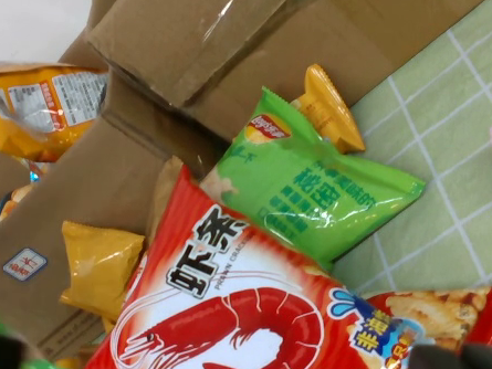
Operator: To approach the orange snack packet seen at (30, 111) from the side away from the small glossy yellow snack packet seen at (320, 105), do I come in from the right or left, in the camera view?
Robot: left
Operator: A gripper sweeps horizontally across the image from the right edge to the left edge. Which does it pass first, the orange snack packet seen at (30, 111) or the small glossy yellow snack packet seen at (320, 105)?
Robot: the small glossy yellow snack packet
